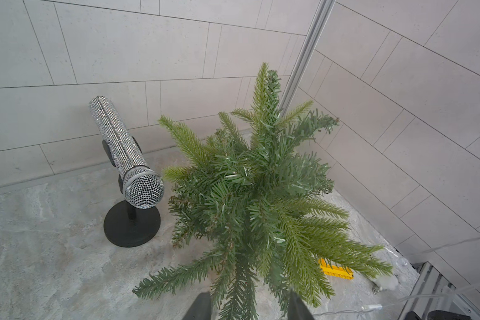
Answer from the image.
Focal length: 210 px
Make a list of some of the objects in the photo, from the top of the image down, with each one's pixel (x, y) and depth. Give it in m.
1. silver rhinestone microphone: [142, 188], 0.272 m
2. black round microphone stand: [125, 225], 0.455 m

